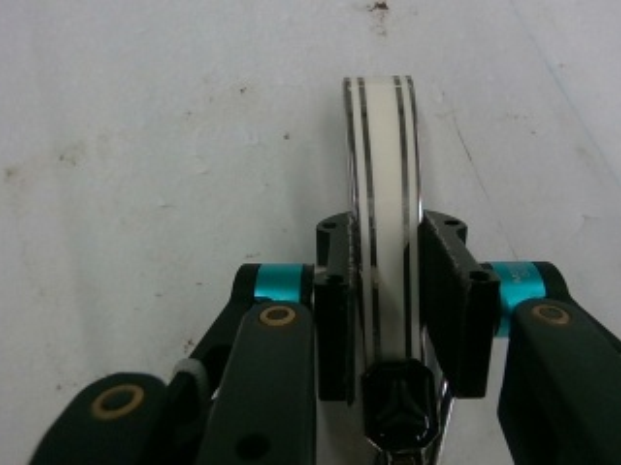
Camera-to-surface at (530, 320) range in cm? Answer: Around 6.4 centimetres.
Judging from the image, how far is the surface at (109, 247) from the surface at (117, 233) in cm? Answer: Around 0.4 centimetres, point to point.
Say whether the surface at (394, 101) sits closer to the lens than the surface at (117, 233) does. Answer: yes
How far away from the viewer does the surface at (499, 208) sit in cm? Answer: Close to 11.2 centimetres.
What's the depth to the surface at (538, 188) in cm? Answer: About 11.2 centimetres.
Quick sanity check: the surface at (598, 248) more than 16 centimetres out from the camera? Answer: no
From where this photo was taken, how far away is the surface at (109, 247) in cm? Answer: Roughly 11.5 centimetres from the viewpoint.
